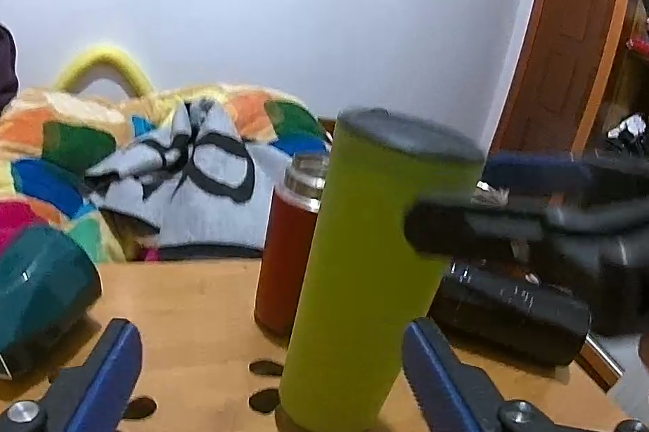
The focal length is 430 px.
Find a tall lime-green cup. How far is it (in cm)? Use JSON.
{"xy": [361, 279], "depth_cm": 17.3}
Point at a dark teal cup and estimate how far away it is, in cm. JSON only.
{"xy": [27, 300], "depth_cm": 21.9}
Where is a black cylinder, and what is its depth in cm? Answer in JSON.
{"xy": [512, 315], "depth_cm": 30.1}
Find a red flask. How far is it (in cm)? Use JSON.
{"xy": [291, 244], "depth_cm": 28.1}
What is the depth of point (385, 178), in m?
0.15
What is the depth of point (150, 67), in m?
1.66
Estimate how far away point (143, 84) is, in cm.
166.6
